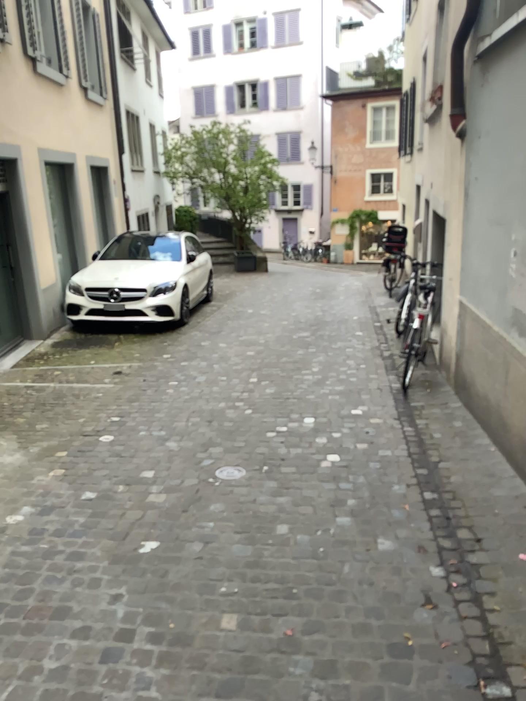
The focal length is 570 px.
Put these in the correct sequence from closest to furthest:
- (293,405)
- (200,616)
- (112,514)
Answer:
(200,616) < (112,514) < (293,405)

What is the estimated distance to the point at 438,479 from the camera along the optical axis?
133 inches

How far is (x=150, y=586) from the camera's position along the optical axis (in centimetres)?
247

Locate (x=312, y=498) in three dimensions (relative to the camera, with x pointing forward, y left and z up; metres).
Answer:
(3.22, -0.28, -0.88)

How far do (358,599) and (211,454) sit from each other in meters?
1.71

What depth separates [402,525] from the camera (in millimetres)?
2914

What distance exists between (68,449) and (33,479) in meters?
0.48

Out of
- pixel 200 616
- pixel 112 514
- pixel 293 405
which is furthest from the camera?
pixel 293 405

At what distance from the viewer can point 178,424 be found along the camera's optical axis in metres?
4.48

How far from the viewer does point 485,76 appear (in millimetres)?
3898

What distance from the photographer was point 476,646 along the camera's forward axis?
2.09 meters

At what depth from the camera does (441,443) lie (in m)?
3.89

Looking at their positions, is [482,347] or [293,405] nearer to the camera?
[482,347]

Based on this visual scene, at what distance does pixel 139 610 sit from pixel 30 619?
43cm

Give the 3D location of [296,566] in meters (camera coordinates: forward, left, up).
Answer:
(2.59, -0.15, -1.02)

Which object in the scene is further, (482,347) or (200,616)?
(482,347)

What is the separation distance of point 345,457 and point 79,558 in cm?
179

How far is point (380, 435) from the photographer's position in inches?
162

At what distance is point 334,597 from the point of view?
7.81 feet

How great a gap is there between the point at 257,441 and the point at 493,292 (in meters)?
1.95

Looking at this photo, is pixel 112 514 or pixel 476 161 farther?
pixel 476 161

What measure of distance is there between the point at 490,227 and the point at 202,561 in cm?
293

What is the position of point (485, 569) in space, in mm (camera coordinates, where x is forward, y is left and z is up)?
(2520, -984, -1001)
